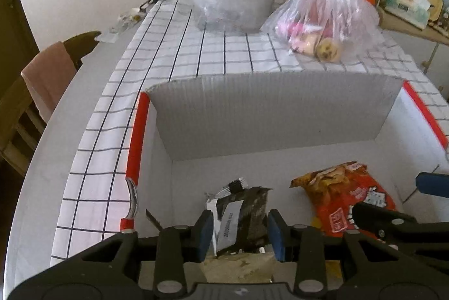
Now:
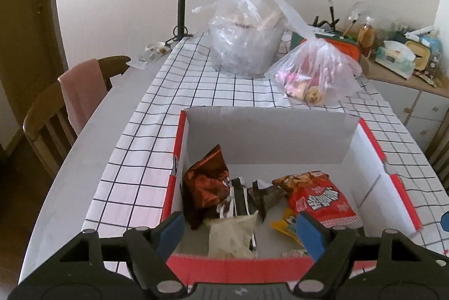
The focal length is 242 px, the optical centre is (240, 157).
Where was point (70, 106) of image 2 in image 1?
[40, 102]
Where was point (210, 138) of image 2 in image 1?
[191, 122]
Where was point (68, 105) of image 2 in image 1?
[38, 101]
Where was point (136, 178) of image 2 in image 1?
[103, 191]
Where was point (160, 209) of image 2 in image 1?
hidden
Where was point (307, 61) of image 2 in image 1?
[316, 7]
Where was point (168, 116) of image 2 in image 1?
hidden
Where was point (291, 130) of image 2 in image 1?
[312, 101]
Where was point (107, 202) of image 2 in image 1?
[72, 229]
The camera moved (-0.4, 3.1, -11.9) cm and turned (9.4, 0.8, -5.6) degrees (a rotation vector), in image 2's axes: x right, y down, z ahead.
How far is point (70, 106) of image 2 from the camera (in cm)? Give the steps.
Match in image 1: (40, 102)
Lens distortion: too large to triangulate
Depth ≈ 59.8 cm
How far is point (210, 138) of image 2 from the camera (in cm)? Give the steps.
Match in image 1: (191, 122)
Lens distortion: small
Corrected for the turn = (191, 122) rotated by (-9.4, -0.8, 5.6) degrees = (190, 157)
Parallax in x = 190 − 210 = -20 px
Pixels from centre = 190 − 240 = -50 px
Depth = (focal length × move right − pixels from centre × move ahead) ÷ parallax = (242 × (-0.4) − (-50) × (-11.9)) ÷ (-20) = (-96.8 − 595) ÷ (-20) = -691.8 ÷ (-20) = 34.6 cm
